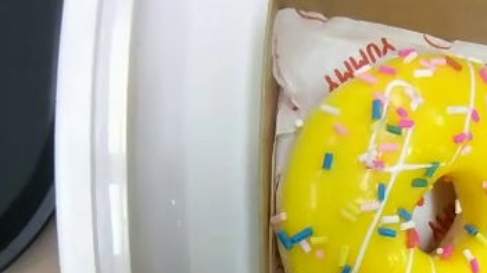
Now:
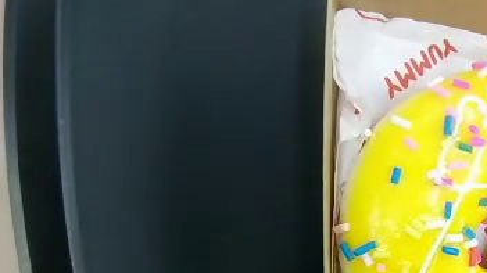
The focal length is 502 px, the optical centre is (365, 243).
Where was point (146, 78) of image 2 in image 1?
out of view
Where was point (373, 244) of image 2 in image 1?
moved
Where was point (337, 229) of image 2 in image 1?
moved
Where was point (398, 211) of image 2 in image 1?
moved
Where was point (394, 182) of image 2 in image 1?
moved
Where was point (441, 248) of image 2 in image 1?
moved
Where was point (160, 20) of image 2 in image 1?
out of view
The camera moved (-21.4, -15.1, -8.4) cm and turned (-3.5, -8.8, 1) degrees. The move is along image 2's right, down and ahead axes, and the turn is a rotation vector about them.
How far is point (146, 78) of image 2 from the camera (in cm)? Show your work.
Same point in image 1: out of view, so can't triangulate
Depth by eye ~ 14.0 cm
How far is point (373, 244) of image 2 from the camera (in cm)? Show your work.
Same point in image 1: it moved, so can't triangulate
Depth by eye ~ 12.3 cm
